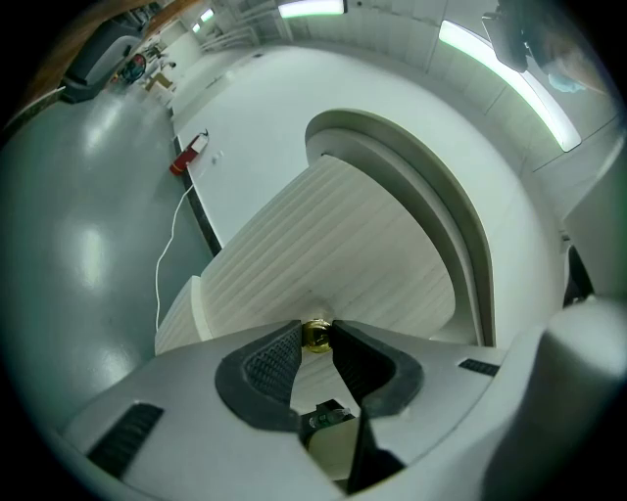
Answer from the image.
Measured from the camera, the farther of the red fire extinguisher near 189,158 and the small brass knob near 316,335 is the red fire extinguisher.
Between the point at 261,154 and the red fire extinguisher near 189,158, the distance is 28.3 in.
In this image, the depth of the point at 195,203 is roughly 35.8 in.
